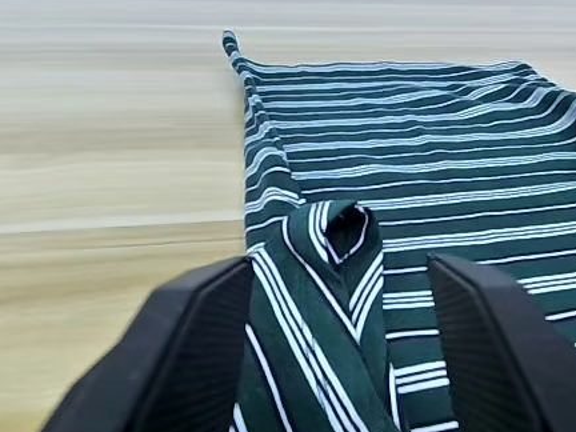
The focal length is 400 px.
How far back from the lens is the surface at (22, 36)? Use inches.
15.2 in

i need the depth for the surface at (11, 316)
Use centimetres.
16.0 cm

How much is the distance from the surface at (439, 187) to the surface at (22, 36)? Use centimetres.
38.5 cm

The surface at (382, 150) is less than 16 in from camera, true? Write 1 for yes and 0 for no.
1

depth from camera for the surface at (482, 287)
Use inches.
2.7 in

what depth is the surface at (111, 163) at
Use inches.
9.6 in

